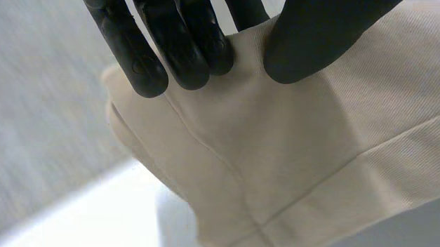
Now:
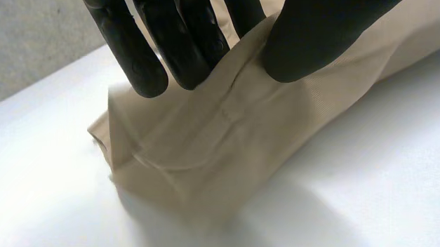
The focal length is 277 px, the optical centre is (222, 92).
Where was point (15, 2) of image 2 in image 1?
[94, 102]
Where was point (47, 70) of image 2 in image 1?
[113, 164]
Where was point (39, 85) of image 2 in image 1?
[104, 181]
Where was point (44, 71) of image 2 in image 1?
[111, 165]
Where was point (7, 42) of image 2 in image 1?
[82, 138]
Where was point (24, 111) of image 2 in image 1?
[87, 212]
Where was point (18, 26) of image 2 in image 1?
[93, 123]
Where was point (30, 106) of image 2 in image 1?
[93, 206]
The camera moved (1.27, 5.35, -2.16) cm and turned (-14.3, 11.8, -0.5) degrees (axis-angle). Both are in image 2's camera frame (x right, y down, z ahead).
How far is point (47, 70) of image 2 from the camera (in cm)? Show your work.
In image 1: (113, 164)
Lens distortion: small
Corrected for the turn = (113, 164) rotated by (14.3, -11.8, 0.5) degrees = (45, 96)
Shift in y = 96 - 70 = 26 px
Pixels from centre = 96 - 92 = 4 px
Depth = (focal length * move down - pixels from centre * move ahead) / shift = (277 * 5.35 - 4 * (-2.16)) / 26 = (1481.95 - (-8.64)) / 26 = 1490.59 / 26 = 57.3 cm
